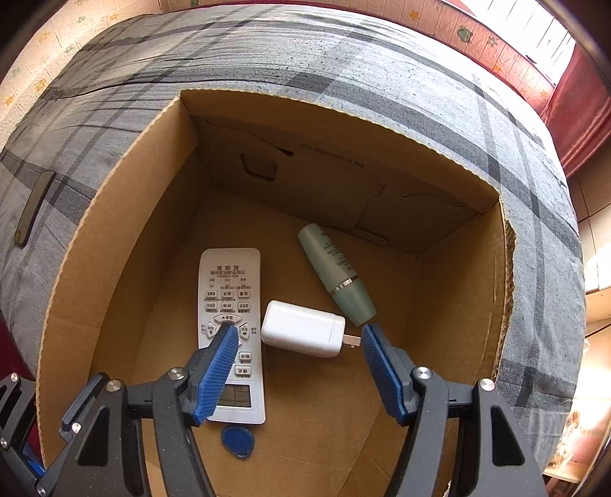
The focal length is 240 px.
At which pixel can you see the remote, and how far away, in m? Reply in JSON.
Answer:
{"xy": [228, 277], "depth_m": 0.164}

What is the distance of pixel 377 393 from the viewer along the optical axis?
6.53 inches

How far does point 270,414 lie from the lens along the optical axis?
157mm

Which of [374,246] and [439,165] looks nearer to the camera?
[439,165]

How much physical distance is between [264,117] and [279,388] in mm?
188

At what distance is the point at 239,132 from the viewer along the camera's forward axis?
0.133m

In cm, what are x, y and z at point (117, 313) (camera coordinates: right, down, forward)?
(-12.5, 3.3, 12.2)

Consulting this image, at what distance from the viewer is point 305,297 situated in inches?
7.32

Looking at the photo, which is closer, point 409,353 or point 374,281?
point 409,353

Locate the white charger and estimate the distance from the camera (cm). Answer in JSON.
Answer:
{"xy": [304, 333], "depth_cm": 13.9}

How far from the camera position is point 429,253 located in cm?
18.3

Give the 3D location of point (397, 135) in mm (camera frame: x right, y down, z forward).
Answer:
(50, -67, 101)

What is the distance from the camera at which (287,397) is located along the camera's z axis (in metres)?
0.162

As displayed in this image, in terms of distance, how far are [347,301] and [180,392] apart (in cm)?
12.8

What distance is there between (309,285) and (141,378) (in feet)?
0.572

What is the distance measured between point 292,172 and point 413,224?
0.098 meters

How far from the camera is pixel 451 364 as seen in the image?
0.105 metres

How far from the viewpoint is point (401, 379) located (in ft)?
0.227

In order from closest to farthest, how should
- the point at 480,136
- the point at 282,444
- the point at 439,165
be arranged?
1. the point at 439,165
2. the point at 282,444
3. the point at 480,136

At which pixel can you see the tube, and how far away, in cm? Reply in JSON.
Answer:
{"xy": [336, 275], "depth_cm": 17.1}
